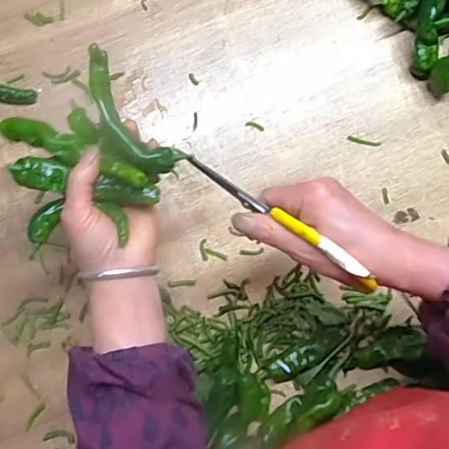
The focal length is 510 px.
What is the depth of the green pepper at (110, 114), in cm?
40.7
